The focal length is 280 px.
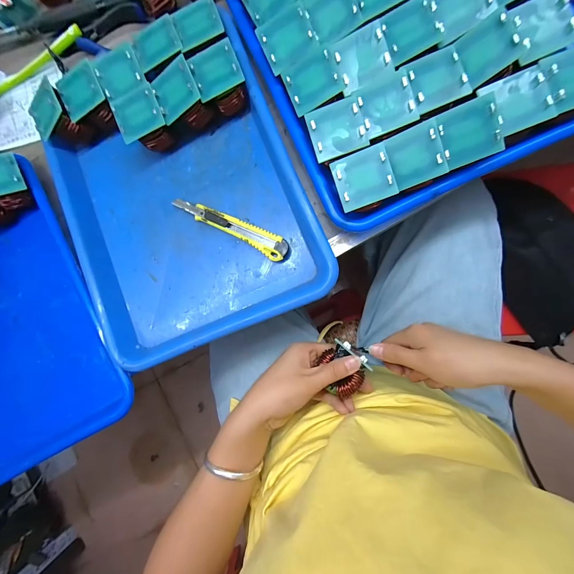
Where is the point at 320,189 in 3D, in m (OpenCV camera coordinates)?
(0.033, -0.094, 0.265)

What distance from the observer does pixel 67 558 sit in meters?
1.126

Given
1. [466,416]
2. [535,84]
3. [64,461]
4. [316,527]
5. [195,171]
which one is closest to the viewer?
[316,527]

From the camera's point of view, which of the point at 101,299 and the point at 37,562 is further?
the point at 37,562

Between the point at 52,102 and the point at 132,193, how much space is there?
10.7cm

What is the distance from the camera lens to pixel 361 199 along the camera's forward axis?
241 millimetres

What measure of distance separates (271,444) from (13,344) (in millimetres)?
346

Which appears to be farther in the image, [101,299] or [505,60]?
[101,299]

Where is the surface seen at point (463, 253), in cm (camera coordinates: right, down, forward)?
(21.6, -4.2, 33.9)

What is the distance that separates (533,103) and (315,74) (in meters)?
0.181

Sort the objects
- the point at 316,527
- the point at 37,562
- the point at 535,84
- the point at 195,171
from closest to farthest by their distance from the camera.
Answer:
1. the point at 316,527
2. the point at 535,84
3. the point at 195,171
4. the point at 37,562

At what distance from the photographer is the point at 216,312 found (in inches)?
11.82

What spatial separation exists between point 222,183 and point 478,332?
361 mm

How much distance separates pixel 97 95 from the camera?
28.7 cm

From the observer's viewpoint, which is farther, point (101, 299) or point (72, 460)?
point (72, 460)

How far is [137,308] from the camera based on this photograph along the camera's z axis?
0.315m

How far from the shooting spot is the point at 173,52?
27.5 centimetres

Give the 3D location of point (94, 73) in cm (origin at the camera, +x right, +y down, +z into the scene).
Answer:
(-19.8, -22.0, 28.4)

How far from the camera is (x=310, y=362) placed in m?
0.290

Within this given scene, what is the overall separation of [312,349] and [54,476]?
1.537 metres

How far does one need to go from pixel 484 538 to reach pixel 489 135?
26.8cm

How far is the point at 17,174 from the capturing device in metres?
0.308

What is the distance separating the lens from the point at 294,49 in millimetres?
255
